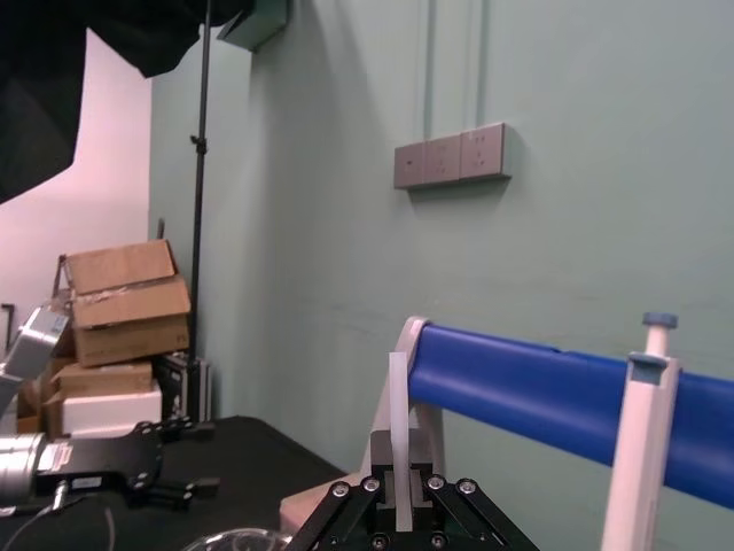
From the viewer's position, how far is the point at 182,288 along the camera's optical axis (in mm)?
1846

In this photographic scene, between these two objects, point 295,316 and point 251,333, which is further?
point 251,333

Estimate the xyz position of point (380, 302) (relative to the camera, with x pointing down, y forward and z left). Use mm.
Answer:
(45, 1044, -20)

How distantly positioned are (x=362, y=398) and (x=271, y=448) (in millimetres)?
365

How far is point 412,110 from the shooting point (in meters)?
0.968

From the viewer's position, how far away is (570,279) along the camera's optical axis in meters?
0.705

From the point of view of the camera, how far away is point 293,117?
133.8 cm

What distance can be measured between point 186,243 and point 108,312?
20.52 inches

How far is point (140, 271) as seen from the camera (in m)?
1.773

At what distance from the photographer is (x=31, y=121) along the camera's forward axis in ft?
3.680

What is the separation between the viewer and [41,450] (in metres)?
0.394

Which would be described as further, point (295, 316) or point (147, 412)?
point (147, 412)

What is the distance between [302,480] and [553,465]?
1.312 feet

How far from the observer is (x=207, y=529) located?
523 mm

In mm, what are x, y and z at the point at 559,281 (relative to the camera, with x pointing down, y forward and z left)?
(-2, 720, -300)

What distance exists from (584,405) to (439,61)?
0.806 m

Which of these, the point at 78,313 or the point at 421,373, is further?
the point at 78,313
